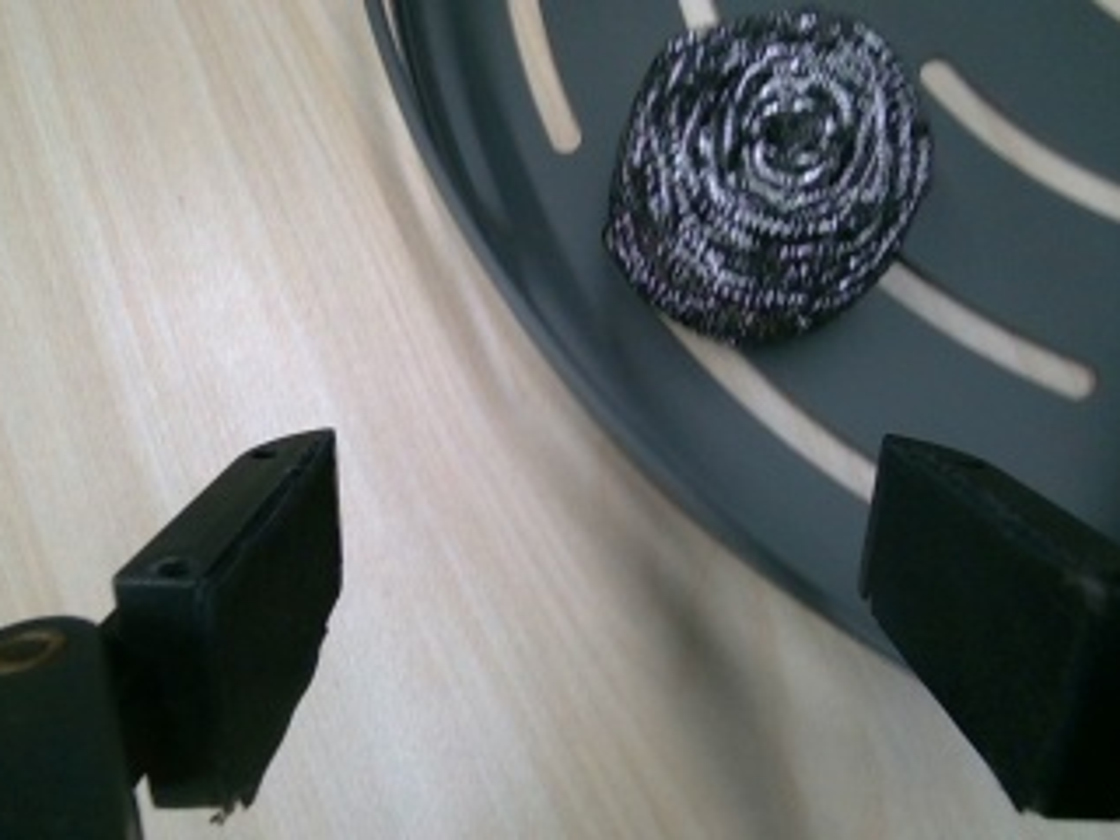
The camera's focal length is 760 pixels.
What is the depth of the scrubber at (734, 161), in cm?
13.7
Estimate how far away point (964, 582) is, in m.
0.079
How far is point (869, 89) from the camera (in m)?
0.135
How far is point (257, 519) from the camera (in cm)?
7.6
